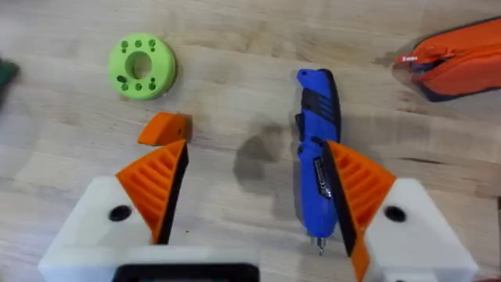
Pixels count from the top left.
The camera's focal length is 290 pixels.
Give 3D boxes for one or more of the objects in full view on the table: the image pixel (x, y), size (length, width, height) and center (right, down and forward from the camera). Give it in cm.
- orange plastic piece: [164, 128], [3.7, 2.9, 8.6], [-10.0, -1.5, 35.2] cm
- green plastic ring: [161, 77], [8.8, 8.6, 2.7], [-14.2, -9.9, 38.5] cm

